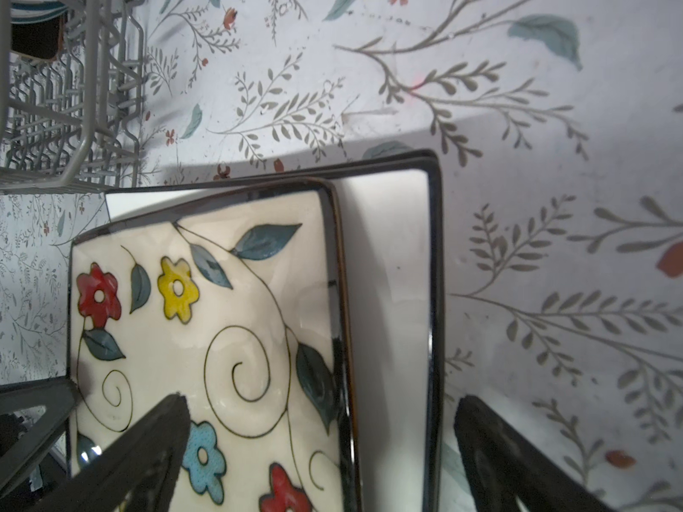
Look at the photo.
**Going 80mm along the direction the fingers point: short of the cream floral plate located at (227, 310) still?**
Nope.

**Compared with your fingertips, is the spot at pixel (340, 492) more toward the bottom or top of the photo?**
Bottom.

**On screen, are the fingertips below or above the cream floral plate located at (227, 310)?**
Below.

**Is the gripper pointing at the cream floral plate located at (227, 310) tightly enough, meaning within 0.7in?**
Nope.

